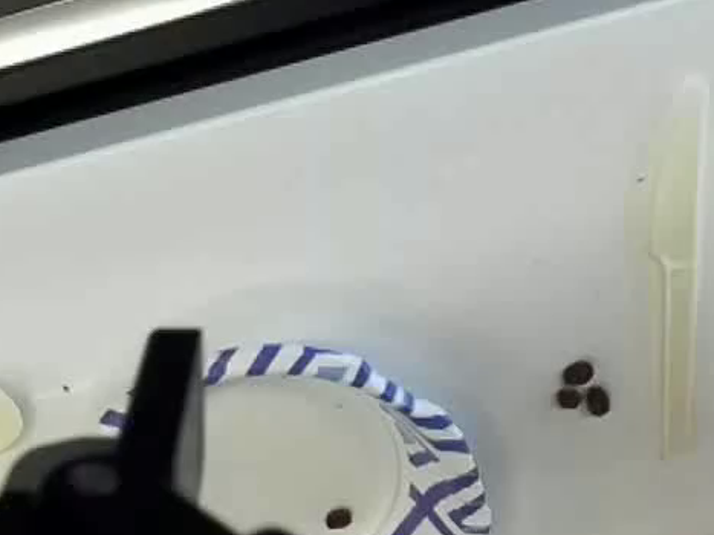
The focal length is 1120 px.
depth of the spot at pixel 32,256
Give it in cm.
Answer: 38.4
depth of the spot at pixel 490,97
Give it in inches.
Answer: 14.6
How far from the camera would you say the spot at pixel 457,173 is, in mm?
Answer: 383
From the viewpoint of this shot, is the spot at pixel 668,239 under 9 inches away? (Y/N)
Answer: N
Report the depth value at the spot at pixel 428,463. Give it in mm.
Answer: 412
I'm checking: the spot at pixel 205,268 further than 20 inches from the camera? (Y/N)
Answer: N
